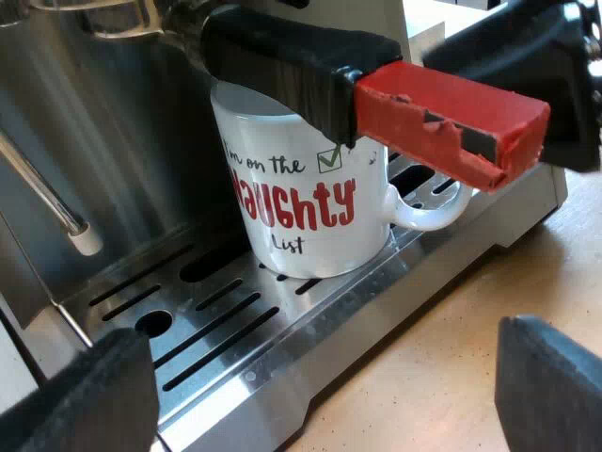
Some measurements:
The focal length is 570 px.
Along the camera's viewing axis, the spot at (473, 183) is 13.5 centimetres out.
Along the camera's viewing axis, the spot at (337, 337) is 28.0 centimetres out.
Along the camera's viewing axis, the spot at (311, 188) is 26.1 centimetres out.
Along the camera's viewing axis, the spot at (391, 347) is 32.7 centimetres out.
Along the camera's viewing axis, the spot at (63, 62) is 26.6 centimetres out.
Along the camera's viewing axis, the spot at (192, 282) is 30.9 centimetres out.
